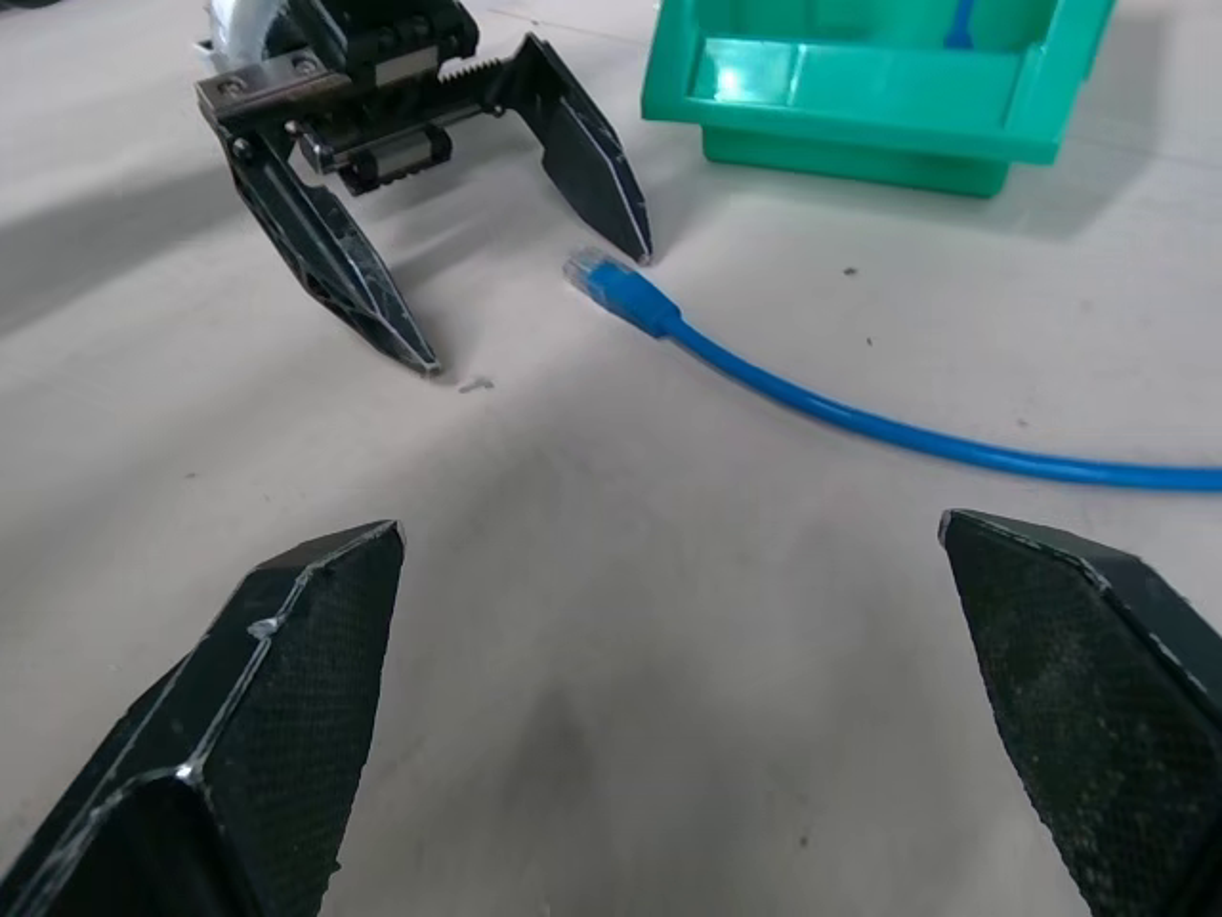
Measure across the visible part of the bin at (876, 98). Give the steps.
Actual span ≈ 11.5 cm
Endpoints: (642, 98), (1077, 98)
Span in the image = 1077 - 642 = 435 px
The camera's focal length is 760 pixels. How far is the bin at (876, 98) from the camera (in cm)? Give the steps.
Distance from the camera = focal length · actual span / span in the image = 760 · 11.5 / 435 = 20.1 cm
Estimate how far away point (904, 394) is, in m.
0.16
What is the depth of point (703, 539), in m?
0.14
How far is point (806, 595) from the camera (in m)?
0.13
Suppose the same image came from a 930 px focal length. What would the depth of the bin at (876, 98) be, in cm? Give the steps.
Distance from the camera = focal length · actual span / span in the image = 930 · 11.5 / 435 = 24.6 cm
